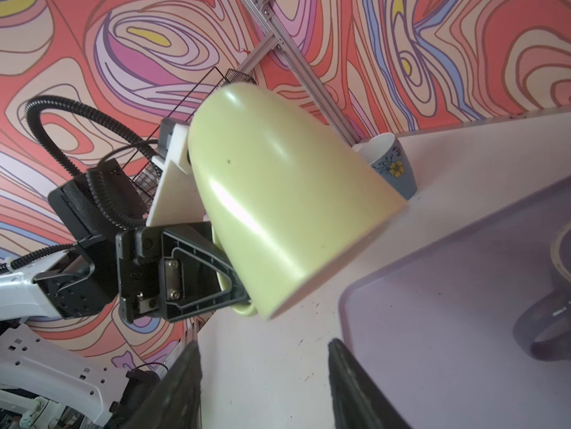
> From where the camera stands, is the mug @ <284, 222> or point <147, 125> closer?
The mug @ <284, 222>.
> From where the camera stands, is point <71, 78> or point <360, 233> closer?
Point <360, 233>.
> From where the camera stands, is point <269, 355> or point <464, 106> closer?
Point <269, 355>.
